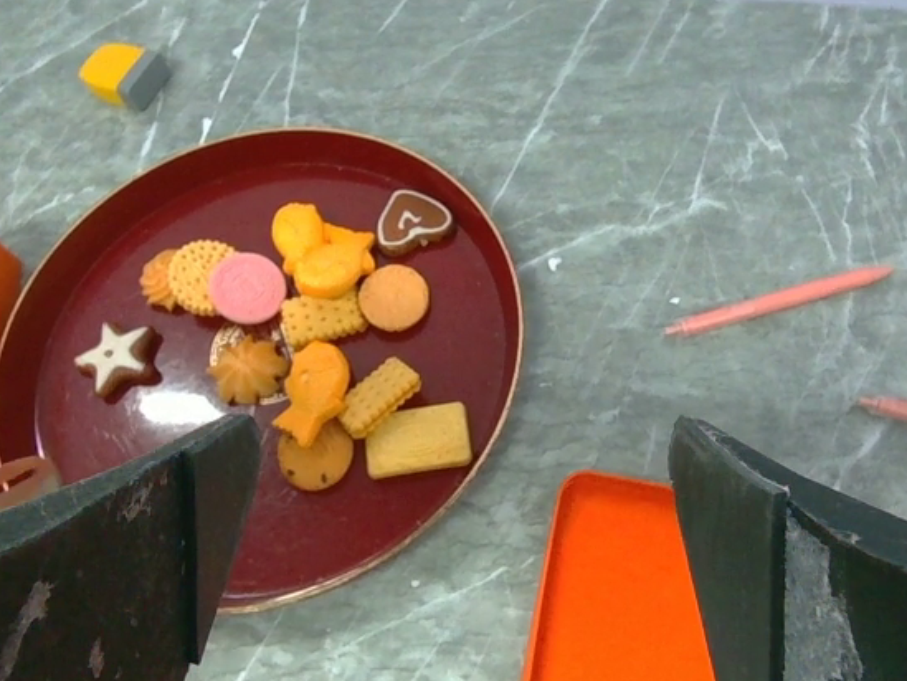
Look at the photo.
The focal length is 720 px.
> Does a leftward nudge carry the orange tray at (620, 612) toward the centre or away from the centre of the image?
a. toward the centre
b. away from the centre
a
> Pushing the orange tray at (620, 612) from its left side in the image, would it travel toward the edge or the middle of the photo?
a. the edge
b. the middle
a
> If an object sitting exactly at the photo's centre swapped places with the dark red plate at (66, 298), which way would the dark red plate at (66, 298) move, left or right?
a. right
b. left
a
